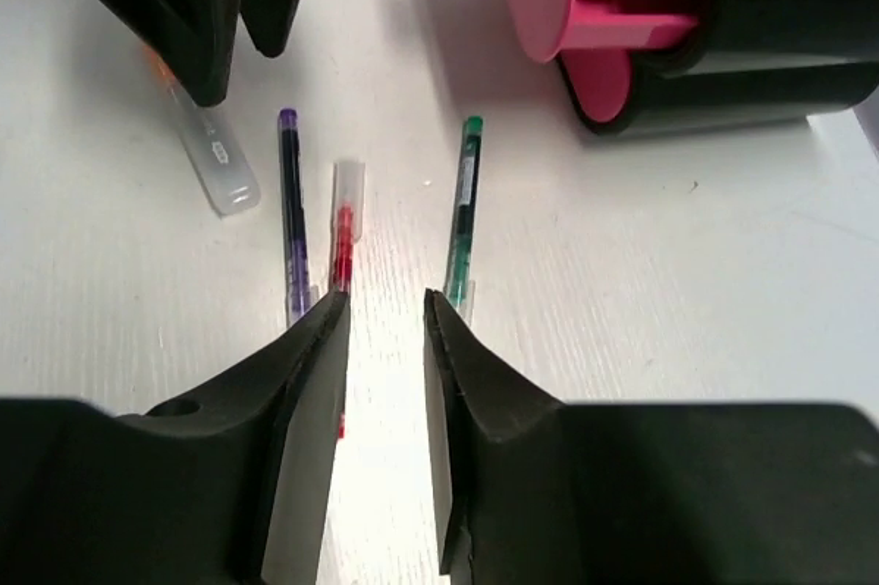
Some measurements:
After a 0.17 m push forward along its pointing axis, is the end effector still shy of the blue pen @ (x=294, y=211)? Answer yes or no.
no
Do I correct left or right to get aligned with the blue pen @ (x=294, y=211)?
The side of the gripper that the blue pen @ (x=294, y=211) is on is the left.
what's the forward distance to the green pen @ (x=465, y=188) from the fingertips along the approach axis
In the pointing direction, the distance still to close between the jaws and the green pen @ (x=465, y=188) is 5.5 in.
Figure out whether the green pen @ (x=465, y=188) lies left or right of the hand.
Relative to the end effector, the green pen @ (x=465, y=188) falls on the right.
